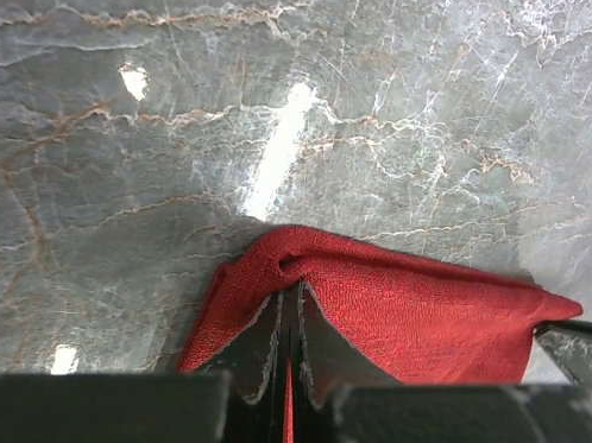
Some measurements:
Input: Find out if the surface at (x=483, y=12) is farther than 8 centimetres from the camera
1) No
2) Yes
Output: 2)
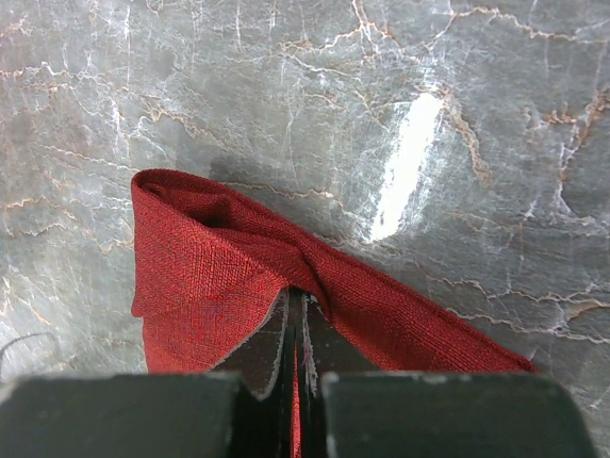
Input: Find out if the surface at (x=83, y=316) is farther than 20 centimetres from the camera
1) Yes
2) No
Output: 1)
